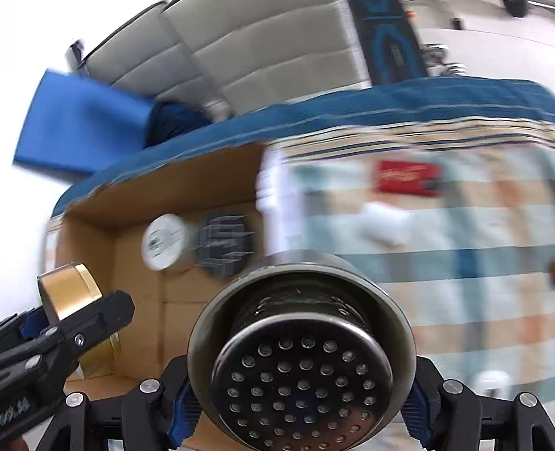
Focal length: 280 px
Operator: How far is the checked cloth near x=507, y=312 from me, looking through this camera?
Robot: The depth of the checked cloth near x=507, y=312 is 196 millimeters.
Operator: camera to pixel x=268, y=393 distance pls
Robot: Pixel x=268, y=393 lies at roughly 65 millimeters from the camera.
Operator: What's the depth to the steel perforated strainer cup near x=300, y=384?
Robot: The z-distance from the camera to the steel perforated strainer cup near x=300, y=384 is 65 millimeters.
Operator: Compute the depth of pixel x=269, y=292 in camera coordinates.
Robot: From the lens, pixel x=269, y=292 is about 78 millimeters away.
